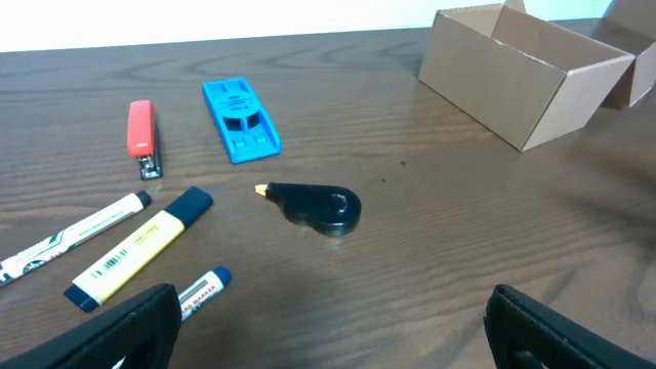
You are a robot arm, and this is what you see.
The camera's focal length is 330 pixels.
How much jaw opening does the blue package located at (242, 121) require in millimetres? That'd be about 54 mm.
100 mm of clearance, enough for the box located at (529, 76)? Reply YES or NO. NO
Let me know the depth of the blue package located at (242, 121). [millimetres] Roughly 349 mm from the viewpoint.
